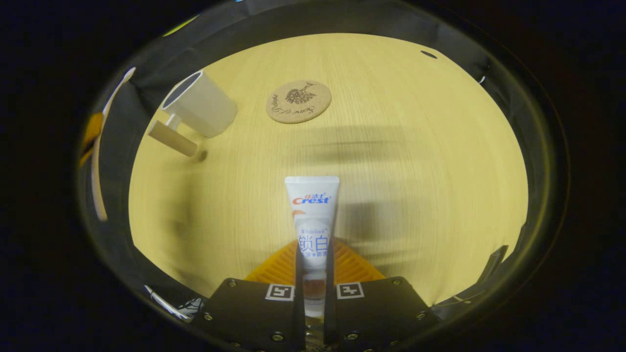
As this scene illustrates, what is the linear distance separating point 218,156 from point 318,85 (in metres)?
0.180

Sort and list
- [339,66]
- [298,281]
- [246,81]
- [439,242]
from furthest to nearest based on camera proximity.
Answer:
[246,81] > [339,66] > [439,242] > [298,281]

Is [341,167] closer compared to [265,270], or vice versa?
[265,270]

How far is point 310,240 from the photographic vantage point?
12.0cm

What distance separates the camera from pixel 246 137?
0.607 feet

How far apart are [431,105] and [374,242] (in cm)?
22.1

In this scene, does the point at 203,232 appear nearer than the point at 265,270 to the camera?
No

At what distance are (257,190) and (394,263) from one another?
173mm

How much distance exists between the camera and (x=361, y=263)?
0.095m

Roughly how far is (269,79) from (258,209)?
243 mm

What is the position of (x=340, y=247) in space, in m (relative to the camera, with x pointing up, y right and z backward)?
(-0.064, 0.023, -0.121)

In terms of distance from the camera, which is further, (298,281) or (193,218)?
(193,218)

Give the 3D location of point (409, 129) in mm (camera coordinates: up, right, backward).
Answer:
(69, 115, -153)

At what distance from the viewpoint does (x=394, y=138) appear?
15.4 cm

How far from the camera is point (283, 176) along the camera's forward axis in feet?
0.536

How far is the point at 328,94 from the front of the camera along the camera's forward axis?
0.582 feet

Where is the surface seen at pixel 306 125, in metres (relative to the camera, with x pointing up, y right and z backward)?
(0.073, -0.008, -0.174)

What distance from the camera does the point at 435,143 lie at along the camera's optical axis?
0.470 feet

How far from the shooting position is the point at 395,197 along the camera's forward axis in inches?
5.53

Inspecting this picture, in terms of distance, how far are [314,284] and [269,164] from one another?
147 millimetres

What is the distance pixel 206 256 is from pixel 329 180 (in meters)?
0.205

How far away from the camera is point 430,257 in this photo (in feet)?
0.384

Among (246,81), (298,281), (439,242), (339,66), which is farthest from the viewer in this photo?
(246,81)
